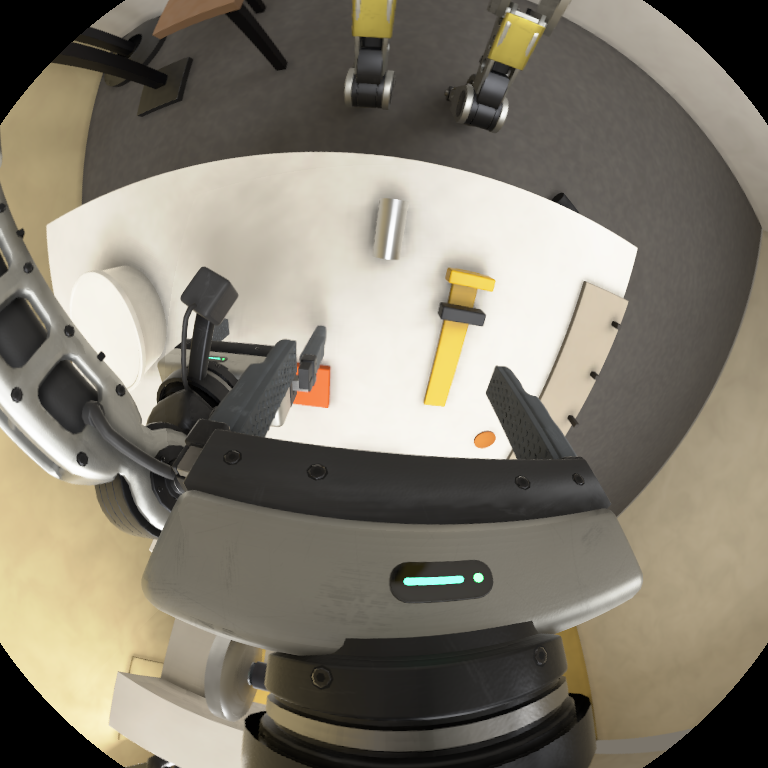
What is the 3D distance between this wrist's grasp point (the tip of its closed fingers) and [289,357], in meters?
0.06

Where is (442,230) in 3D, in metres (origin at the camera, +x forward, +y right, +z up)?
(0.257, 0.061, 0.160)

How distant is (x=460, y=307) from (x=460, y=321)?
0.052ft

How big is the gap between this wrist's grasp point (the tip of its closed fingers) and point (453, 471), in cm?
9.4

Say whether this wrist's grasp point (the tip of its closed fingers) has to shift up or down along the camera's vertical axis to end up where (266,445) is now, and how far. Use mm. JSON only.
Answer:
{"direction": "down", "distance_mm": 24}

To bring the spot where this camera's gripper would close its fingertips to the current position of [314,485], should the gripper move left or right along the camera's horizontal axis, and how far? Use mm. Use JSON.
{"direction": "left", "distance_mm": 22}

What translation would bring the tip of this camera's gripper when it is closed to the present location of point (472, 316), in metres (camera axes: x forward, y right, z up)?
(0.129, 0.087, 0.063)

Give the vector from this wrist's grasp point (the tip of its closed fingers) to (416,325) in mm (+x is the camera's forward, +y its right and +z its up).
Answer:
(164, 30, 59)

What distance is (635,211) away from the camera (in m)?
0.74

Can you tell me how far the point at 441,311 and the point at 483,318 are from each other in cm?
4.7

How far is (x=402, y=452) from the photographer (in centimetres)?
42.8

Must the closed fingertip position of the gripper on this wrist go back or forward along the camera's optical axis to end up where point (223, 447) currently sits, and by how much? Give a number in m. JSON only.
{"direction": "back", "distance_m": 0.094}

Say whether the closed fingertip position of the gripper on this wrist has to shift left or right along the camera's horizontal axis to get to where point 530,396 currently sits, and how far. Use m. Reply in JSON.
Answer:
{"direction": "right", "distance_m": 0.065}

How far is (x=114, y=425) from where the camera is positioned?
8.0 cm

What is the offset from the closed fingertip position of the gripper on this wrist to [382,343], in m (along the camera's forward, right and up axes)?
(0.177, -0.009, 0.039)

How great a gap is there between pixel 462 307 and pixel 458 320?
0.02m

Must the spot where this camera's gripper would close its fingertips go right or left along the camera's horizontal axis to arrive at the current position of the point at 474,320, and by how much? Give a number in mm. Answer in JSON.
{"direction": "right", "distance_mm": 90}

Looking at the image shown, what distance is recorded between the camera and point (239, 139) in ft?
2.17

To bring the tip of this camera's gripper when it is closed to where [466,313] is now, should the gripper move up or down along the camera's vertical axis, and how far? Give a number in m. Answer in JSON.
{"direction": "up", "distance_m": 0.065}

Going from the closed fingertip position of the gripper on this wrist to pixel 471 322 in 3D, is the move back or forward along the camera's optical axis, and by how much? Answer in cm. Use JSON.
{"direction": "forward", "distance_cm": 13.3}
